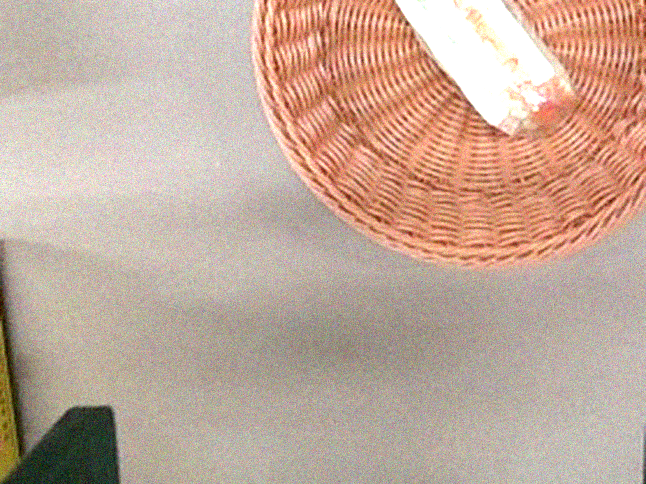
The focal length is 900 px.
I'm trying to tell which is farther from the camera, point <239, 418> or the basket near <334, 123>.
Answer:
point <239, 418>
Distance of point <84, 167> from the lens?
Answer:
67.6cm
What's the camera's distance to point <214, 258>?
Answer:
67.9cm
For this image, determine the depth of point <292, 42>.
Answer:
58.6cm
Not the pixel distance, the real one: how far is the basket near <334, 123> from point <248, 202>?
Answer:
9.3cm
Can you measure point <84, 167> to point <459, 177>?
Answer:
27.1cm
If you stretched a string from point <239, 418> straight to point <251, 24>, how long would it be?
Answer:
29.6cm
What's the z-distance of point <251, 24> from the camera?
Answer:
62.3cm
